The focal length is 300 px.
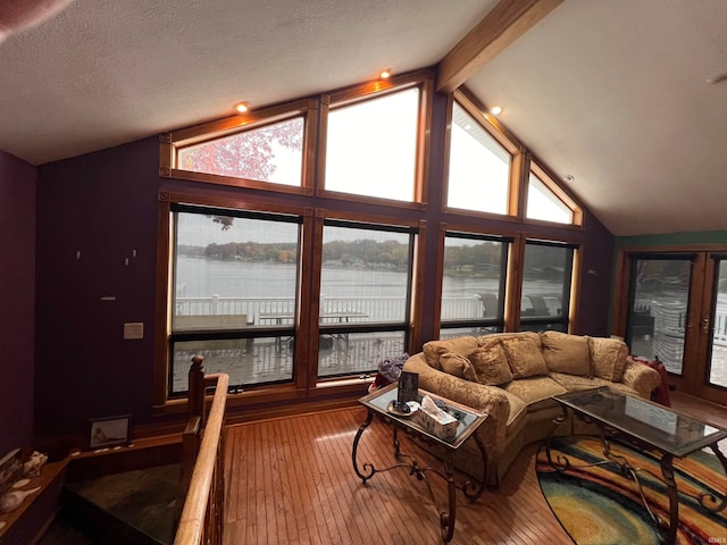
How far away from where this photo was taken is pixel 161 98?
2.06 metres

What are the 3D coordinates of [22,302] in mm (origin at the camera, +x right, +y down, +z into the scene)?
(-2472, 218, 2176)

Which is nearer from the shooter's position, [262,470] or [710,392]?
[262,470]

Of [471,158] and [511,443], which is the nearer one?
[511,443]

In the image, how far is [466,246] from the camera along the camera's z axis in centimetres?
389

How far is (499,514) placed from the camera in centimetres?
190

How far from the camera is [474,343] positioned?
3.04 metres

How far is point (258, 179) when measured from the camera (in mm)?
2869

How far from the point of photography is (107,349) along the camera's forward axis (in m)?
2.48

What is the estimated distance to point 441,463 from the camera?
236 cm

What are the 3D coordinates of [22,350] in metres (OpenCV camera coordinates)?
(-2.50, 0.57, 2.20)

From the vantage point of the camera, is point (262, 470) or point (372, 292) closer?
point (262, 470)

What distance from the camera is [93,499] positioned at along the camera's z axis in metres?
2.26

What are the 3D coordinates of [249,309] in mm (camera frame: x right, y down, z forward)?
(-1127, 365, 2967)

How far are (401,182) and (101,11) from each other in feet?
9.07

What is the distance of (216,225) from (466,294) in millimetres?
3044

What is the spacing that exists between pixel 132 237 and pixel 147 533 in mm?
2176

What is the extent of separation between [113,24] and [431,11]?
206cm

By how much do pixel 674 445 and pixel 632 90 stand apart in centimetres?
290

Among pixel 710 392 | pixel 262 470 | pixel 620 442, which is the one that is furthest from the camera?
pixel 710 392

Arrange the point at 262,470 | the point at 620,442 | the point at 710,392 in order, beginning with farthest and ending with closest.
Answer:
the point at 710,392 > the point at 620,442 > the point at 262,470

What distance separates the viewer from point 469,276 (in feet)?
13.0

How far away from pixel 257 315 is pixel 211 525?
1921 millimetres
